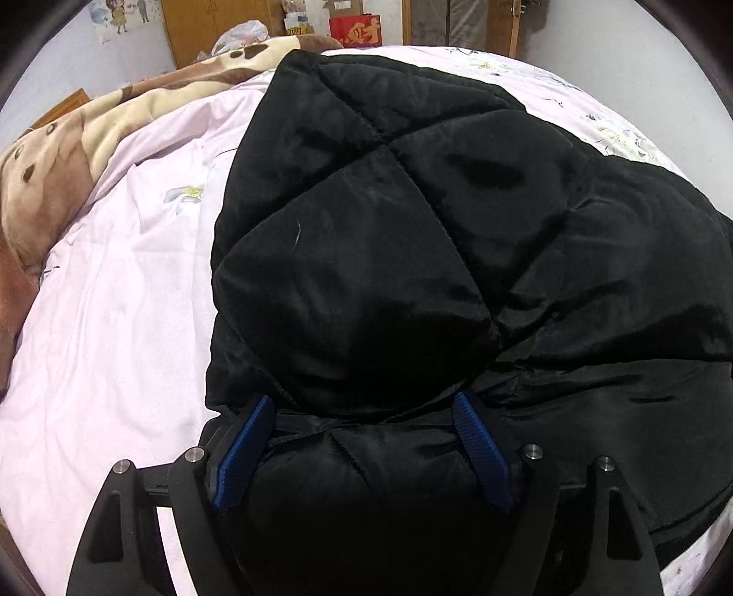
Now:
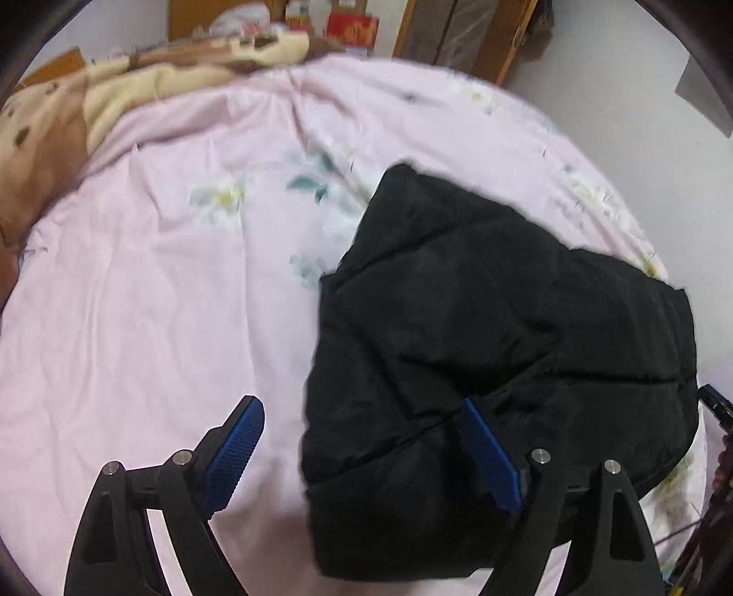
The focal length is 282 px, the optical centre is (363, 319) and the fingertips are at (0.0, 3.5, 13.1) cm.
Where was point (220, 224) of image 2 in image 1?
[184, 214]
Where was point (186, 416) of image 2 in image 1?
[134, 399]
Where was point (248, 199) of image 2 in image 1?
[208, 185]
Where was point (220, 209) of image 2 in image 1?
[187, 200]
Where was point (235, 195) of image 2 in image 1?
[205, 186]
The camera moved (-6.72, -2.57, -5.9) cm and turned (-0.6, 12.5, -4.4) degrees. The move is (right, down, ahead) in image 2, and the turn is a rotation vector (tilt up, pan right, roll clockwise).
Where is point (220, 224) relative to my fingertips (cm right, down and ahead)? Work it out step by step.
Match in image 1: (184, 214)
Lens distortion: too large to triangulate
Depth: about 23.0 cm
Right of the camera: about -13.5 cm
Down from the camera: about -9.0 cm
Offset = (right, down, depth) - fingertips = (-13.5, -9.0, 23.0) - (0.0, 3.5, 13.1) = (-13.5, -12.5, 9.9) cm
Between the fingers? no
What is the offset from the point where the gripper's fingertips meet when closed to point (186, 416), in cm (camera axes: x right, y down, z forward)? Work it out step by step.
Match in image 1: (134, 399)
Lens distortion: too large to triangulate
Depth: about 16.3 cm
Right of the camera: about -12.6 cm
Down from the camera: about 6.8 cm
Offset = (right, down, depth) - fingertips = (-12.6, 6.8, 16.3) - (0.0, 3.5, 13.1) = (-12.6, 3.3, 3.2) cm
Between the fingers? no
